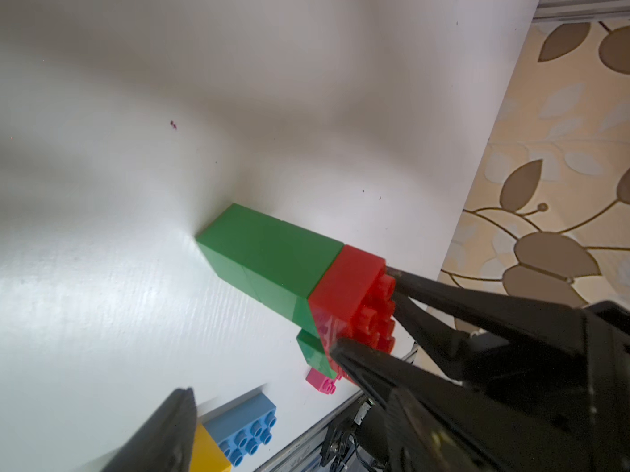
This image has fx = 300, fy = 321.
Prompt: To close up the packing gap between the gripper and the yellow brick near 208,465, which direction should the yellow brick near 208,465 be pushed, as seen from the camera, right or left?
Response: Right.

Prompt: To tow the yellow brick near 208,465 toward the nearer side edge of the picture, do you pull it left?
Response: Yes.

